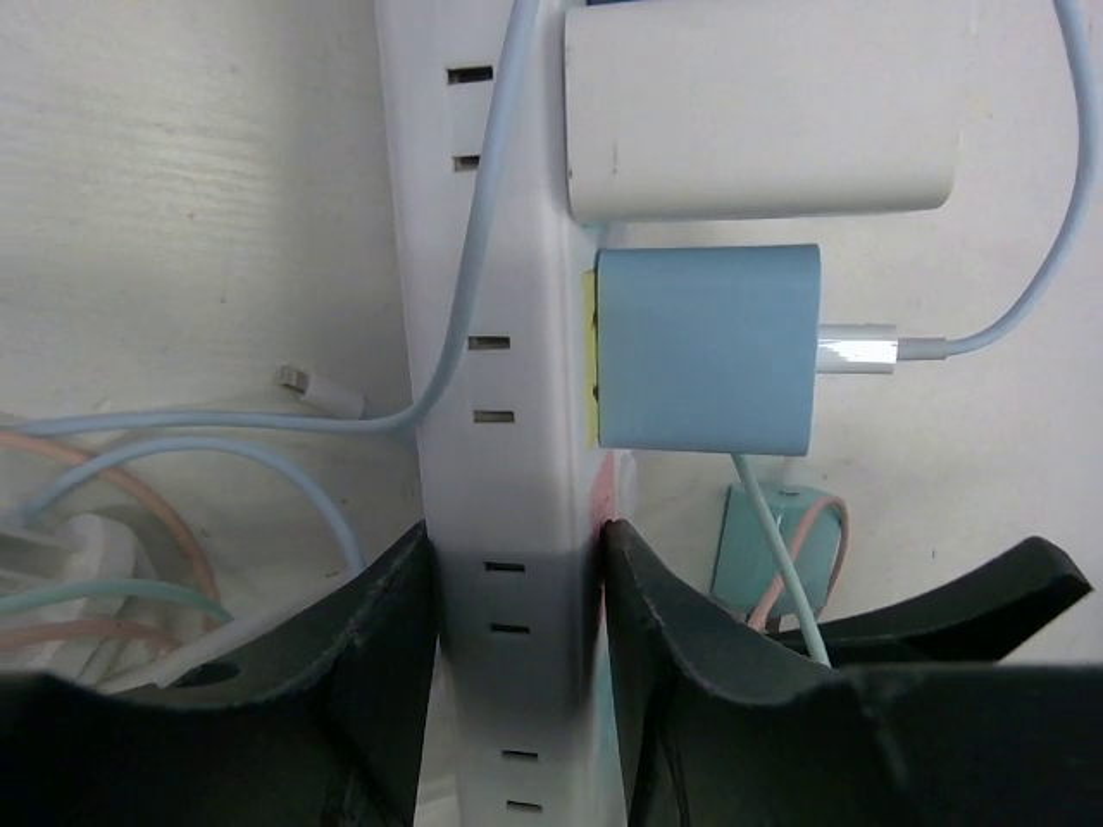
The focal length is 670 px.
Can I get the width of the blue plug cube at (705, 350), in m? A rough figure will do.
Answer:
0.04 m
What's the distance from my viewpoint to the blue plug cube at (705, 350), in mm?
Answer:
123 mm
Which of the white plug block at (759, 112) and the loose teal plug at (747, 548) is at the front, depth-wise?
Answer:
the white plug block
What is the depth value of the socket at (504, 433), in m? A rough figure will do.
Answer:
0.12 m
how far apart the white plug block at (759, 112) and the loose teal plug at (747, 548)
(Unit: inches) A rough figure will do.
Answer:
7 in
